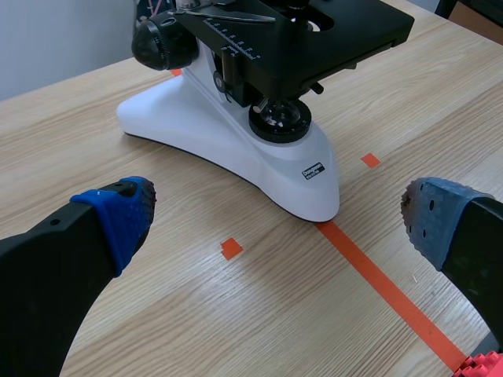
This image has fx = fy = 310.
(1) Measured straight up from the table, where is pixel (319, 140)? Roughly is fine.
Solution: It's 7 cm up.
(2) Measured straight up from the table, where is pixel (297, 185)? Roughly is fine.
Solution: It's 5 cm up.
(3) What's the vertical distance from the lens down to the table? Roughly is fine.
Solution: The camera is at 30 cm.
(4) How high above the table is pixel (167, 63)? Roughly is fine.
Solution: It's 12 cm up.
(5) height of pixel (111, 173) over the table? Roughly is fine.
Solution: Its height is 0 cm.
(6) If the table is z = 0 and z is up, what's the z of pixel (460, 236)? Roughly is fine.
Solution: It's 22 cm up.
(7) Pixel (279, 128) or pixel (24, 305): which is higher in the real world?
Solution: It's pixel (24, 305).
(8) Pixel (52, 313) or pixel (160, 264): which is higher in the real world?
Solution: It's pixel (52, 313).
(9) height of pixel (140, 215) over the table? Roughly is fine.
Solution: Its height is 21 cm.
